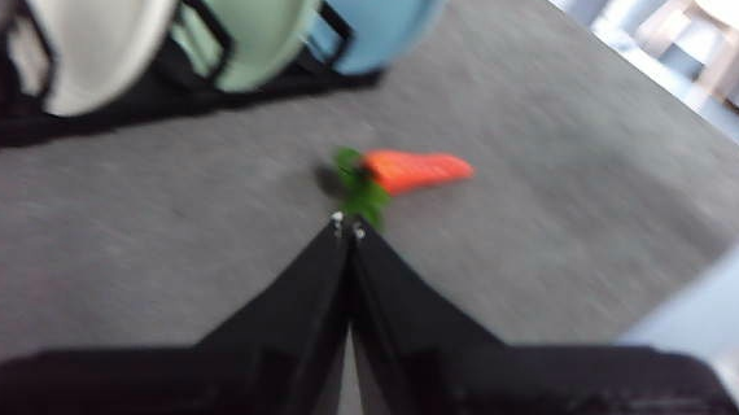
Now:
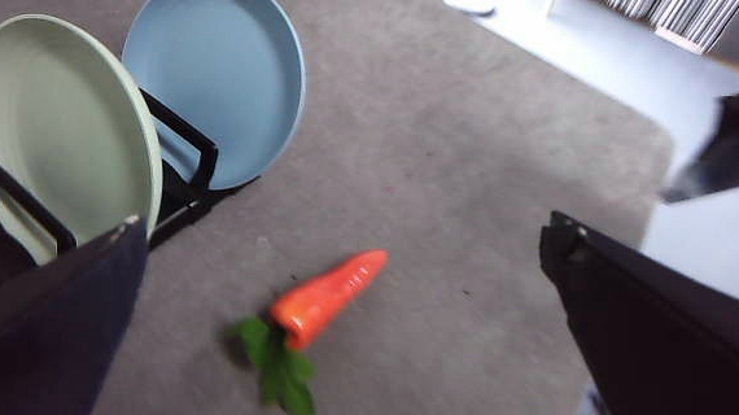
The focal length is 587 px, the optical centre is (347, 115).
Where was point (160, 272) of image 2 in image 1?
[281, 116]
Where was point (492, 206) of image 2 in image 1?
[582, 177]
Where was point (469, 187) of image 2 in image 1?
[565, 157]
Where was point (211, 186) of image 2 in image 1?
[336, 68]
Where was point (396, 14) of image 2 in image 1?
[531, 20]
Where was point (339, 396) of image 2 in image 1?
[402, 243]
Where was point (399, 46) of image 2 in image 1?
[528, 42]
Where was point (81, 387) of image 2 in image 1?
on the gripper
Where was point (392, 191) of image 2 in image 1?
[490, 134]
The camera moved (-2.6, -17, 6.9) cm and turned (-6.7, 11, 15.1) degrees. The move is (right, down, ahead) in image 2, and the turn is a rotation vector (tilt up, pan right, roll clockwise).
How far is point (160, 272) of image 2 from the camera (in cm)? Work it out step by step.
Match in image 1: (281, 116)
Lens distortion: small
With the camera's turn undone = (281, 116) rotated by (6.7, -11, -15.1) degrees = (157, 80)
Parallax in y = 80 - 272 = -192 px
Pixels from centre = 80 - 115 = -35 px
Depth = (focal length × move down - pixels from centre × move ahead) / parallax = (587 × (-17) - (-35) × 6.9) / (-192) = (-9979 - (-241.5)) / (-192) = -9737.5 / (-192) = 50.7 cm
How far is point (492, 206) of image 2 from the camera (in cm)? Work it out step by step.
Match in image 1: (582, 177)
Lens distortion: small
With the camera's turn undone = (582, 177) rotated by (6.7, -11, -15.1) degrees = (459, 62)
Parallax in y = 62 - 206 = -144 px
Pixels from centre = 62 - 115 = -53 px
Depth = (focal length × move down - pixels from centre × move ahead) / parallax = (587 × (-17) - (-53) × 6.9) / (-144) = (-9979 - (-365.7)) / (-144) = -9613.3 / (-144) = 66.8 cm
